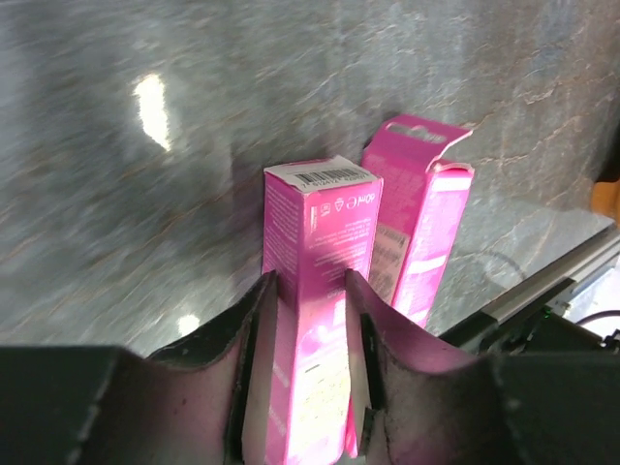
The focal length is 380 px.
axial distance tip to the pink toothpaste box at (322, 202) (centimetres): 0.6
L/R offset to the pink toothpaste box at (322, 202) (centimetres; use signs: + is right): +0.4
